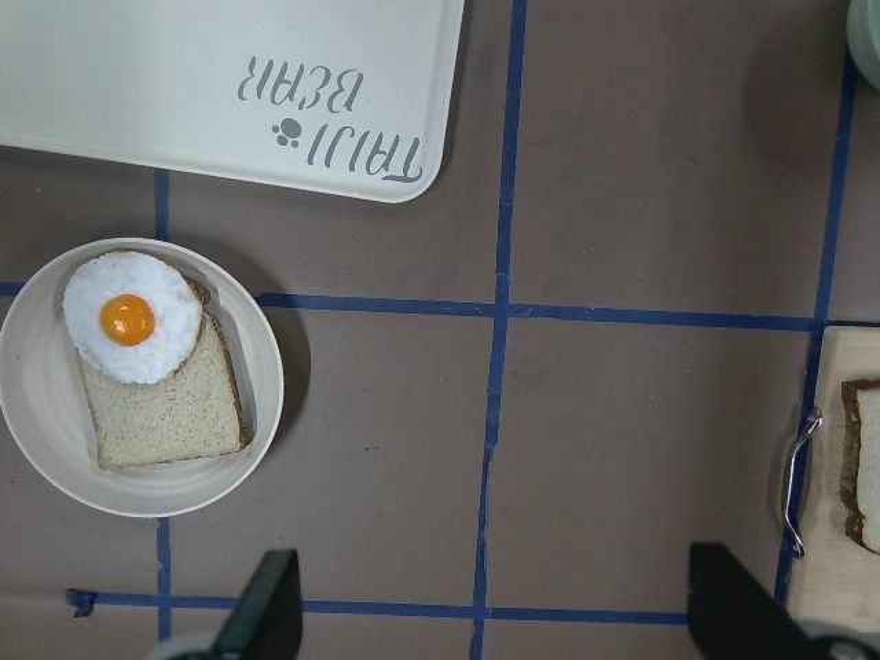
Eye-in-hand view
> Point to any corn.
The camera can't see the corn from here.
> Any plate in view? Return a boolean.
True
